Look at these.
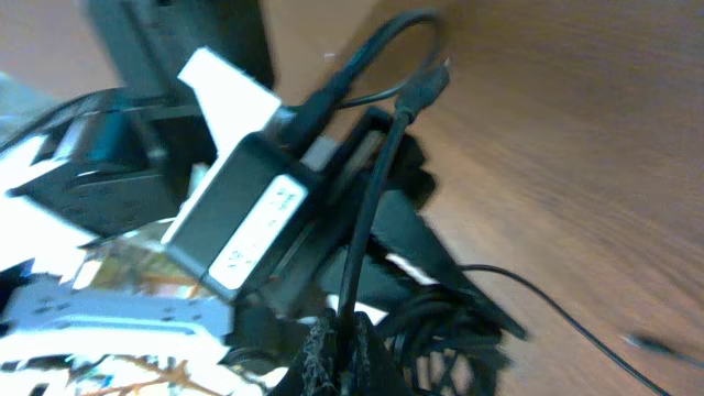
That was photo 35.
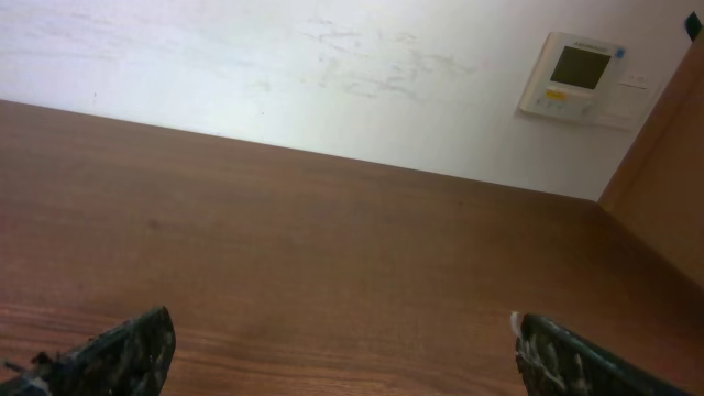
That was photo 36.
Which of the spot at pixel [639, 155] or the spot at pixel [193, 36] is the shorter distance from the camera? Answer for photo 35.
the spot at pixel [193, 36]

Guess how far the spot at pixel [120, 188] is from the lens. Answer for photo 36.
approximately 417 millimeters

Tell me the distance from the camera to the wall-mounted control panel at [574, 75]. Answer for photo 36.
approximately 566 millimeters

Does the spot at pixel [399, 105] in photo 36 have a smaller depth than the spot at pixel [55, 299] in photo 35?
no

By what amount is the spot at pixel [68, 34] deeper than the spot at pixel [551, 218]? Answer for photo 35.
approximately 228 millimeters

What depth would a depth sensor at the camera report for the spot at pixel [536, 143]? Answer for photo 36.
approximately 632 millimeters

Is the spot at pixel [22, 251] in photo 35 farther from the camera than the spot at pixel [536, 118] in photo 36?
no

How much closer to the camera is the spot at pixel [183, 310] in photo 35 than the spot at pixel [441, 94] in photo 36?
191 millimeters

